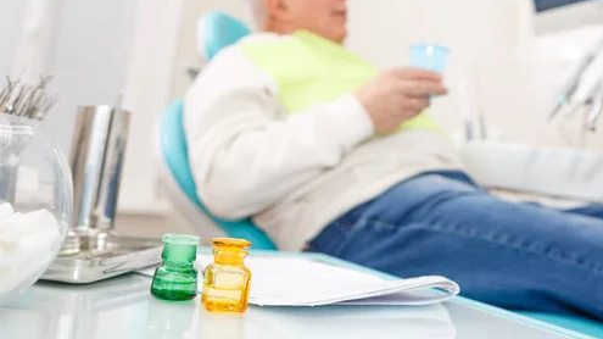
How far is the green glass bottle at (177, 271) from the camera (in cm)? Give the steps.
Edges: (175, 233), (175, 301)
Actual size ≈ 5.5 cm
Size in the image = 301 - 233 = 68 px
Focal length ≈ 640 px
Depth = focal length * actual size / size in the image = 640 * 5.5 / 68 = 51.8 cm
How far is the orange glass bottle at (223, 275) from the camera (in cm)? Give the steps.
Edges: (231, 238), (223, 312)
Actual size ≈ 5.8 cm
Size in the image = sqrt((231 - 223)^2 + (312 - 238)^2) = 74 px
Depth = focal length * actual size / size in the image = 640 * 5.8 / 74 = 50.2 cm
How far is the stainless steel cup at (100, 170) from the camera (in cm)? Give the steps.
Edges: (105, 105), (84, 235)
Actual size ≈ 14.5 cm
Size in the image = sqrt((105 - 84)^2 + (235 - 105)^2) = 132 px
Depth = focal length * actual size / size in the image = 640 * 14.5 / 132 = 70.3 cm
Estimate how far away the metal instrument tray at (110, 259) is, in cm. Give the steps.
Edges: (40, 277), (162, 243)
Actual size ≈ 11.8 cm
Size in the image = sqrt((162 - 40)^2 + (277 - 243)^2) = 127 px
Depth = focal length * actual size / size in the image = 640 * 11.8 / 127 = 59.5 cm
